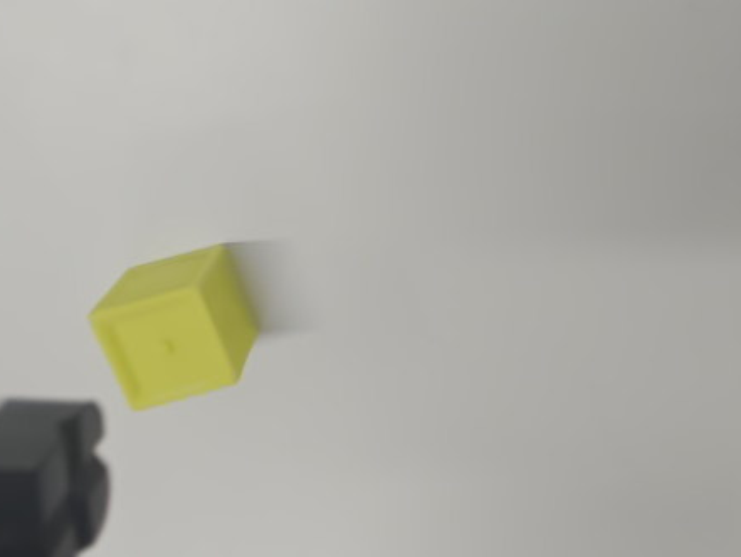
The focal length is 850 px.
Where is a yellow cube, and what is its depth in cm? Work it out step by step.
Location: (173, 328)
Edges: (102, 349), (249, 306)
Size in pixels = √((249 − 102)² + (349 − 306)²) = 153 px
Real size ≈ 7.4 cm
Distance from the camera = focal length × real size ÷ size in pixels = 850 × 7.4 ÷ 153 = 41.1 cm
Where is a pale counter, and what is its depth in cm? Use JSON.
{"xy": [568, 49], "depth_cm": 41.5}
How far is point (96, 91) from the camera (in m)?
0.42
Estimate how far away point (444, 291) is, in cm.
45.4
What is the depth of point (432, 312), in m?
0.46
